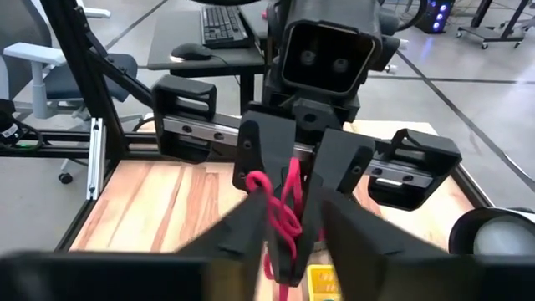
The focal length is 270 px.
Operator: Is the gripper currently to the right of the yellow basket @ column 323, row 288, so that it must move left? Return a boolean.
Robot: False
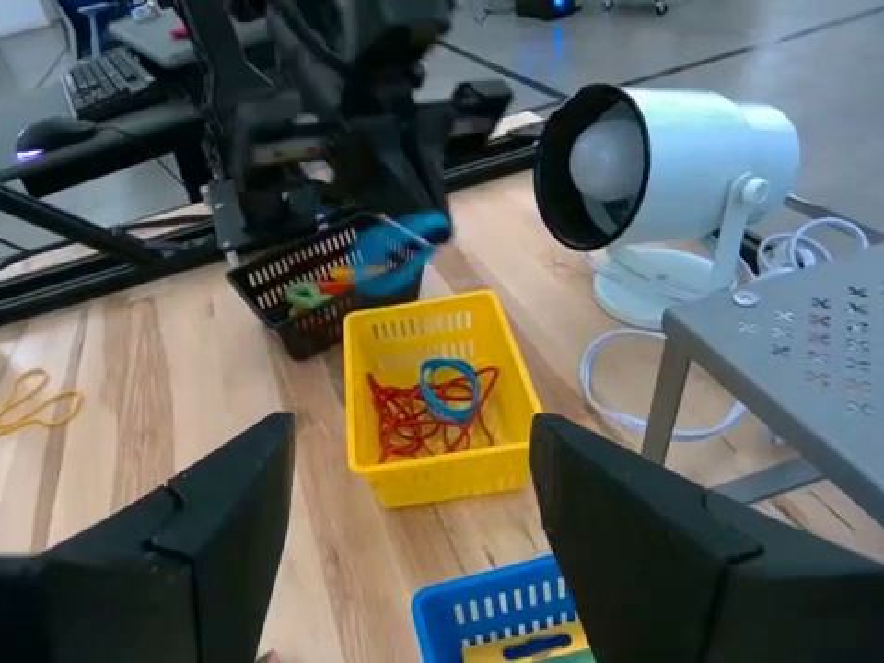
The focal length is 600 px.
Operator: Is the gripper currently to the right of the blue basket @ column 509, row 601, so that it must move left? Return a boolean.
Robot: False
